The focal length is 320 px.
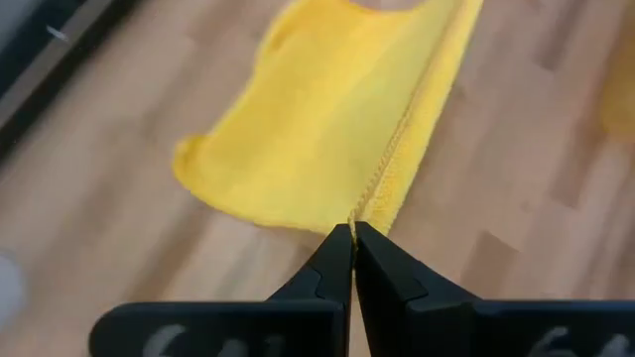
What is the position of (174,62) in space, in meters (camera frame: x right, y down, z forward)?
(-0.172, -0.140, 0.374)

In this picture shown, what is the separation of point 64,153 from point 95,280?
14.4 centimetres

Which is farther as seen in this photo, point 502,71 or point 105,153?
point 502,71

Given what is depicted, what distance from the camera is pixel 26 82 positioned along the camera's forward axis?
0.346 meters

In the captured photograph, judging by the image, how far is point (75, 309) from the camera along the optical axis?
324 mm

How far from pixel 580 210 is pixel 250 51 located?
0.428m

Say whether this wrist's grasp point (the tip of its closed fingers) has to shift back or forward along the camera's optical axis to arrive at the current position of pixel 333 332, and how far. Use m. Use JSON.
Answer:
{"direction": "back", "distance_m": 0.074}

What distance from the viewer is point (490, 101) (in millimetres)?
386

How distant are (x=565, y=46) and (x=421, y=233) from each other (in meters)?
0.308

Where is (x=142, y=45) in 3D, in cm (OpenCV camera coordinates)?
(-21.0, -16.2, 37.6)

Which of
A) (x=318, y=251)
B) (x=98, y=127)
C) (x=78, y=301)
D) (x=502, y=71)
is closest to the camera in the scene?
(x=318, y=251)

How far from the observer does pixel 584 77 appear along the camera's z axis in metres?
0.397

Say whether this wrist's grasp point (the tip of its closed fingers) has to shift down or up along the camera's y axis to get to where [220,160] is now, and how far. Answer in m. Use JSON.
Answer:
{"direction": "up", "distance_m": 0.043}

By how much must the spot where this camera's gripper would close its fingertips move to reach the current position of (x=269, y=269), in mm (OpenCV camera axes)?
(-64, 73, 230)

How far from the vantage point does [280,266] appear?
1.118 feet

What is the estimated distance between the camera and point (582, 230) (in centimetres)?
36.3

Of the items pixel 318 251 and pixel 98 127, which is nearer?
pixel 318 251

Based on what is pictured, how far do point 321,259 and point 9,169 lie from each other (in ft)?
1.415

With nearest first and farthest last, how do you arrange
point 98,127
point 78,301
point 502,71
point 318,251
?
1. point 318,251
2. point 78,301
3. point 98,127
4. point 502,71

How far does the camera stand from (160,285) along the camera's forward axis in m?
0.332

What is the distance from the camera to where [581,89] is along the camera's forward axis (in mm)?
394

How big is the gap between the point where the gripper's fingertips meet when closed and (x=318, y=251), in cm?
2.9

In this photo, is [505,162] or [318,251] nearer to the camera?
[318,251]

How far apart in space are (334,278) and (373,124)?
1.041ft

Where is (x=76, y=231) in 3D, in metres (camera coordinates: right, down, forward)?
(-0.258, 0.053, 0.337)

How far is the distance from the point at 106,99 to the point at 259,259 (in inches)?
9.92

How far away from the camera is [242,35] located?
1.262ft
